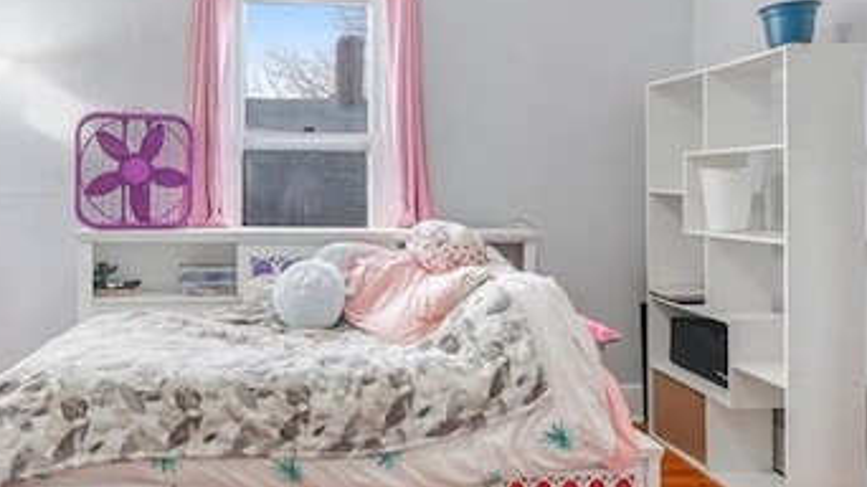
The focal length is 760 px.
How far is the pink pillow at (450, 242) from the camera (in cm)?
281.2
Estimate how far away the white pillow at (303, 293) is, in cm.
269.9
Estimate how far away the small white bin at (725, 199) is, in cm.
295.9
